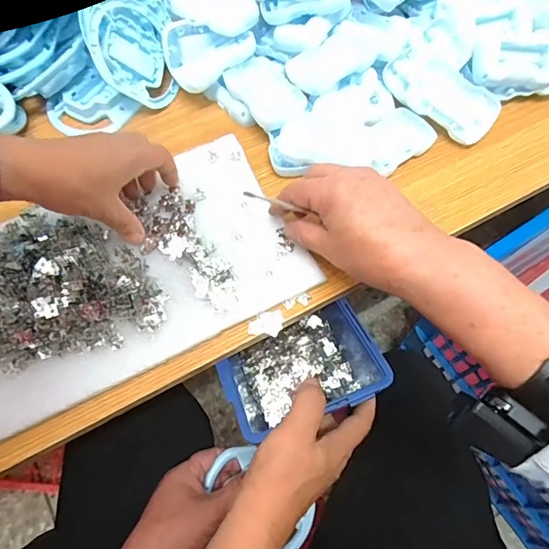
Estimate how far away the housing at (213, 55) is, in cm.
44.4
